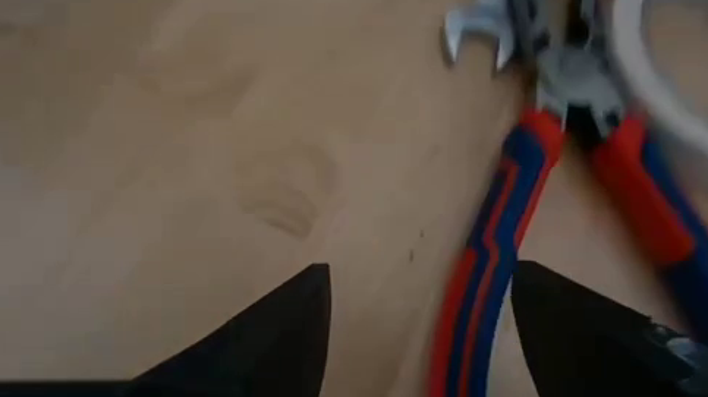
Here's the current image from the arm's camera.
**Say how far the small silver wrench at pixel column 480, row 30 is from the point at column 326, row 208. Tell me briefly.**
The distance is about 0.095 m.

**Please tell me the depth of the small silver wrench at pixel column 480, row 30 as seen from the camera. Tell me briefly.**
I'd say 0.185 m.

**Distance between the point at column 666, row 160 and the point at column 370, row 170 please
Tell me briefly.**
I'd say 0.106 m.

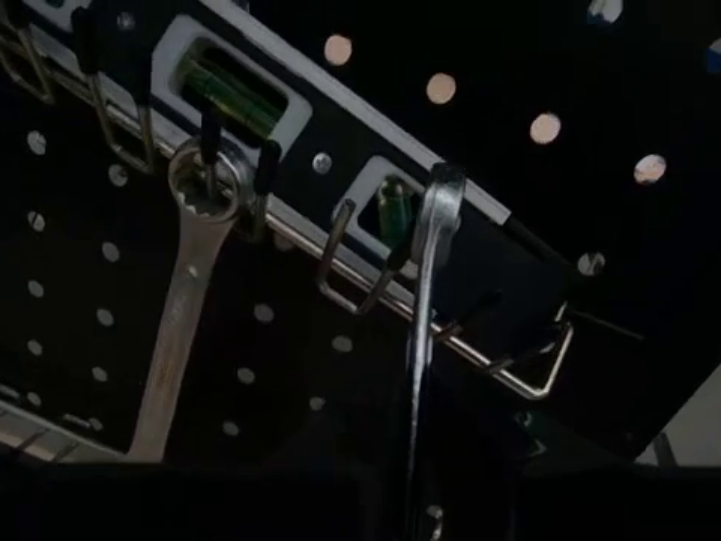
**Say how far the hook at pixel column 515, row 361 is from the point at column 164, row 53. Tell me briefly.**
The distance is about 0.158 m.

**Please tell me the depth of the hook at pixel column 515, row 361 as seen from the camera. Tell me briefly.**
I'd say 0.179 m.

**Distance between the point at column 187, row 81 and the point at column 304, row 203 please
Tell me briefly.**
I'd say 0.054 m.

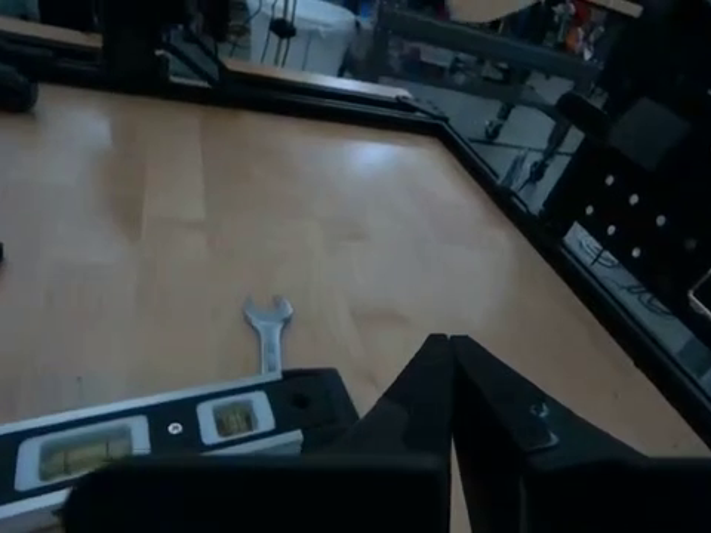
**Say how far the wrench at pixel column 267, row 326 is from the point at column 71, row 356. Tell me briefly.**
The distance is about 0.100 m.

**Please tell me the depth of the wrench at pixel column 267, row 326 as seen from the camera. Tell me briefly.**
I'd say 0.298 m.

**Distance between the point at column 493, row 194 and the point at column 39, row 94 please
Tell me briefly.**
I'd say 0.459 m.

